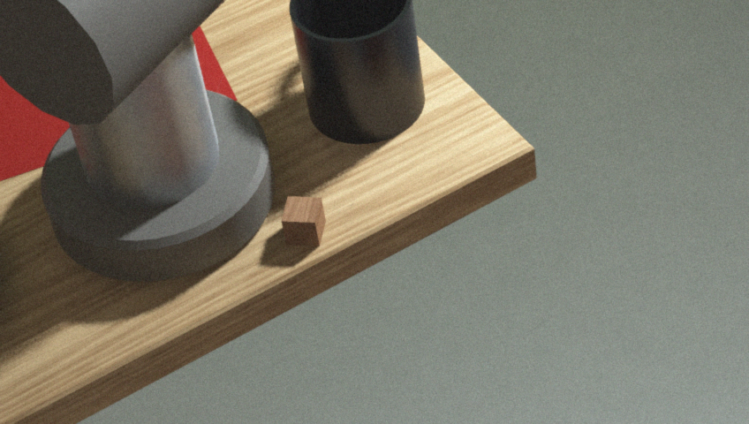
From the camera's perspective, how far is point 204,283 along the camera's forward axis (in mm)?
1088

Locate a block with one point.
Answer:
(303, 221)

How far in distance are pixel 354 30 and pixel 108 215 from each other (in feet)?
0.679

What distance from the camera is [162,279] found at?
108.7cm

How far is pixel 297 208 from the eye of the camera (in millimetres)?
1093

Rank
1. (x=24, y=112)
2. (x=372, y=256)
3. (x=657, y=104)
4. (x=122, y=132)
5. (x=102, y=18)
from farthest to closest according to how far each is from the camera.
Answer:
(x=657, y=104) > (x=24, y=112) > (x=372, y=256) > (x=122, y=132) > (x=102, y=18)

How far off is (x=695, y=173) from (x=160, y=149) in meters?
1.423

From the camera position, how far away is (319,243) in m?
1.096

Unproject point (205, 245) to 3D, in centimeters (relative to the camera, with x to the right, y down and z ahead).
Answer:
(-9.8, 1.9, 107.8)

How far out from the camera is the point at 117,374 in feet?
3.461

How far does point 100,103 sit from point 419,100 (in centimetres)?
24.3

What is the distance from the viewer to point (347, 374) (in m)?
2.214

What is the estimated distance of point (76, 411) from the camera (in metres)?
1.055

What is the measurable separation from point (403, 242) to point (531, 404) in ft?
3.486

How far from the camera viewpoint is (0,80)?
1235 mm

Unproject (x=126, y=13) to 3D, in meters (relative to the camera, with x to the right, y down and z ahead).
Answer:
(-0.128, -0.102, 0.963)

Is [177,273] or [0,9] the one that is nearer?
[0,9]

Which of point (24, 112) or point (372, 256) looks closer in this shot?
point (372, 256)
